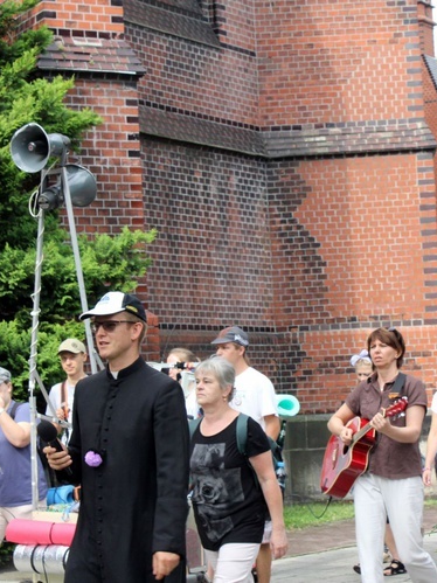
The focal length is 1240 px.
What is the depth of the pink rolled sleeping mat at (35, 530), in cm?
674.2
